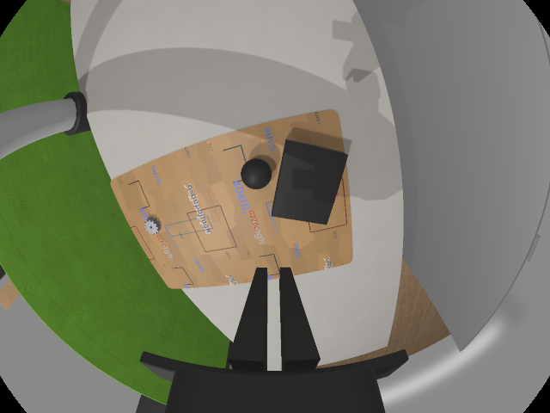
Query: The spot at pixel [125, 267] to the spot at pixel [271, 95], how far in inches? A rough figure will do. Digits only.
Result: 24
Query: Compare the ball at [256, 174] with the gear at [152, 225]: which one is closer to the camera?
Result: ball
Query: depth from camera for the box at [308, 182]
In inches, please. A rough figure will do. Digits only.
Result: 11
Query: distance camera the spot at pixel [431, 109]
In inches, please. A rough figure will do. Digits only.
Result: 16
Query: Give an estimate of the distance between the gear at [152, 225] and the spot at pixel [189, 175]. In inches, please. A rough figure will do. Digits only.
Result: 5
